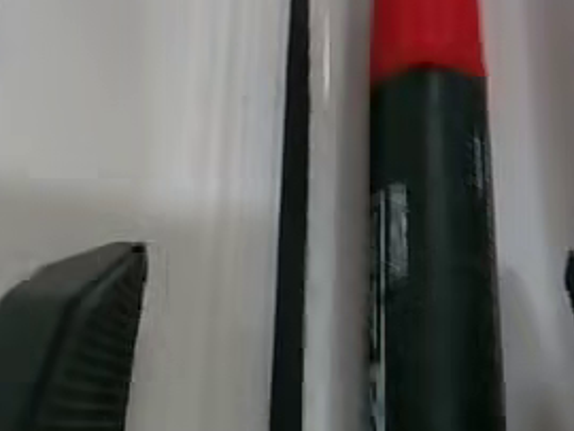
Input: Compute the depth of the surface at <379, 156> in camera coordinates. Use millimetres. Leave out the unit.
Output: 119
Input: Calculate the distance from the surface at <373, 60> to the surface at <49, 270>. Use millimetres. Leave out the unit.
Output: 62
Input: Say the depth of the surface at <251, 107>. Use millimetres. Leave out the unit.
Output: 129
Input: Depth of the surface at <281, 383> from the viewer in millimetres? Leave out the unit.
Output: 116
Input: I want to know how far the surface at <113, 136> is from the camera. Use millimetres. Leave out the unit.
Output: 121
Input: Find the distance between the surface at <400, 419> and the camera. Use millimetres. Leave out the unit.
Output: 103
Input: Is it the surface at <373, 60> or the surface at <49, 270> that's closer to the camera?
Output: surface at <49, 270>
